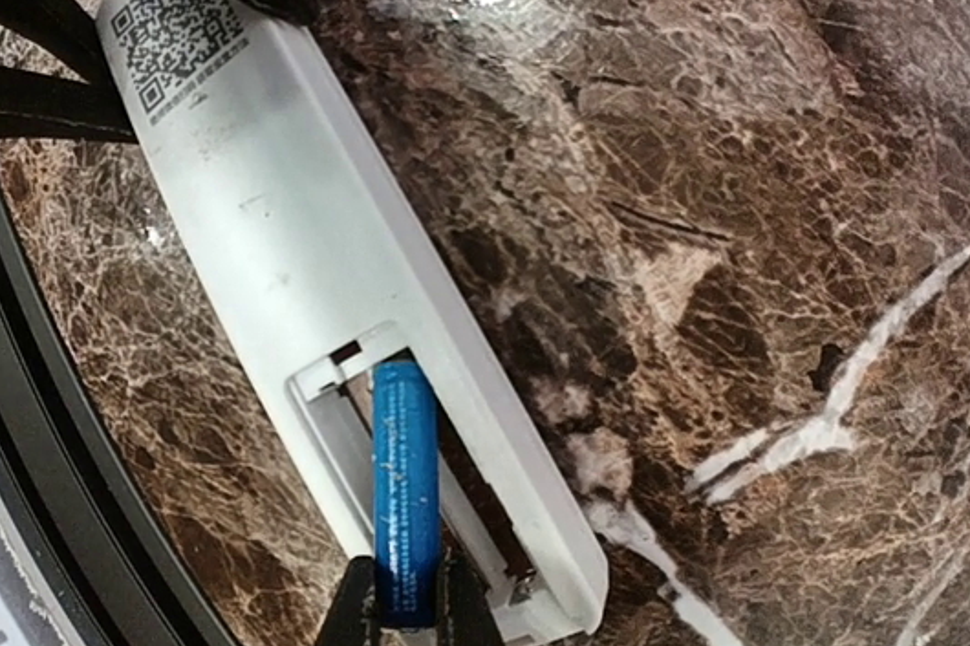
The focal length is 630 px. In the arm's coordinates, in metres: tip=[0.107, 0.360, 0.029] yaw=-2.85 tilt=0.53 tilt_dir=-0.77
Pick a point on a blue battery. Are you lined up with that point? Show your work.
Blue battery: pixel (407, 482)
Spot straight below the gripper: (407, 579)
Gap right in the picture: about 0.001 m
Gap up in the picture: about 0.018 m
Picture right, in the arm's axes = (cos(yaw), sin(yaw)) = (cos(-2.85), sin(-2.85)) = (-0.958, -0.287)
Picture up, in the arm's axes = (-sin(yaw), cos(yaw)) = (0.287, -0.958)
Move = gap right * picture right + gap up * picture up = 0.001 * (-0.958, -0.287) + 0.018 * (0.287, -0.958) = (0.004, -0.018) m
Target = tip + move = (0.107, 0.360) + (0.004, -0.018) = (0.111, 0.342) m
Distance to move = sqrt(0.004^2 + (-0.018)^2) = 0.018 m
Lined up (within 0.02 m)? 0.018 < 0.02, so yes
